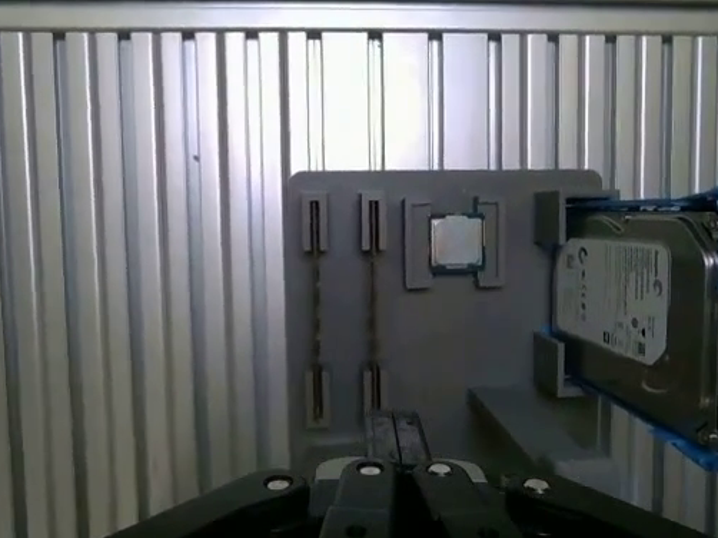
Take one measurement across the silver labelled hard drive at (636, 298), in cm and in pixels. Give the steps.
True span ≈ 10.0 cm
Edges: (635, 413), (637, 213)
Apparent span = √((637 − 635)² + (413 − 213)²) = 200 px
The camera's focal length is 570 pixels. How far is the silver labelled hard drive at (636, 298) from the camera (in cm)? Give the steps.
Depth = focal length × true span / apparent span = 570 × 10.0 / 200 = 28.5 cm
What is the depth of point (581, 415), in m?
0.383
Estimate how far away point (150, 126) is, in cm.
35.7
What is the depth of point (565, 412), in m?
0.382
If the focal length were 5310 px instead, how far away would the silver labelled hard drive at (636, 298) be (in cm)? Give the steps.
Depth = focal length × true span / apparent span = 5310 × 10.0 / 200 = 265.5 cm
